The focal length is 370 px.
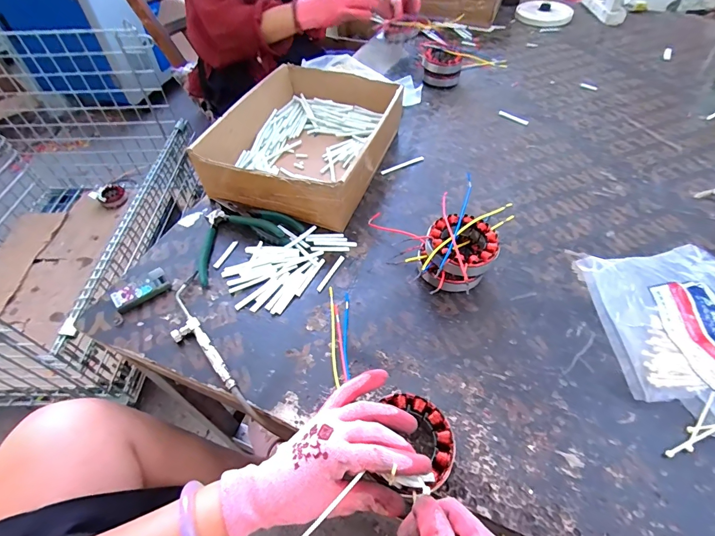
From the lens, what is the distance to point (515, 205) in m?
0.580

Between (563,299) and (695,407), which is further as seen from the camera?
(563,299)

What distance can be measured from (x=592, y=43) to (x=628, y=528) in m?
1.112

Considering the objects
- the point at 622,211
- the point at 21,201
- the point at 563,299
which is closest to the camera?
the point at 563,299

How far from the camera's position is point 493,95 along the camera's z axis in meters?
0.807

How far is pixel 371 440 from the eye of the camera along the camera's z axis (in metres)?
0.303

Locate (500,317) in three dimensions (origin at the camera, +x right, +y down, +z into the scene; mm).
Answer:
(175, 61, 450)

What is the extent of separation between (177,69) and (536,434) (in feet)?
4.081

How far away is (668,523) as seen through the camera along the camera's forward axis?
0.318m

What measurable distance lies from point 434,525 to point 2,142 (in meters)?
1.594

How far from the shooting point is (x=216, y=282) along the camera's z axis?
0.481m

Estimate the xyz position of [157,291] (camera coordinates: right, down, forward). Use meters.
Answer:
(-0.256, 0.030, 0.467)

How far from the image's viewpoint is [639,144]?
2.245 ft

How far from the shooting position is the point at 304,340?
0.430 m

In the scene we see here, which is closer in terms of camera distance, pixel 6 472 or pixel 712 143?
pixel 6 472

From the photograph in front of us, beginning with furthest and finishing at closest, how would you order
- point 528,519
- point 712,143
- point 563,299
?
1. point 712,143
2. point 563,299
3. point 528,519

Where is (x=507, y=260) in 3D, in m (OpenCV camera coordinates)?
(0.208, -0.010, 0.506)

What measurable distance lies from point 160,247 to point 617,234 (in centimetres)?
66.0

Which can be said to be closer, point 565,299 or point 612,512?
point 612,512

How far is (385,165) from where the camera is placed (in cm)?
64.6

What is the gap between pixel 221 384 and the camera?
1.301 ft

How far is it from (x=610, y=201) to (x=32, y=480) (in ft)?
2.644

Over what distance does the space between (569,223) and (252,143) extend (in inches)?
21.03
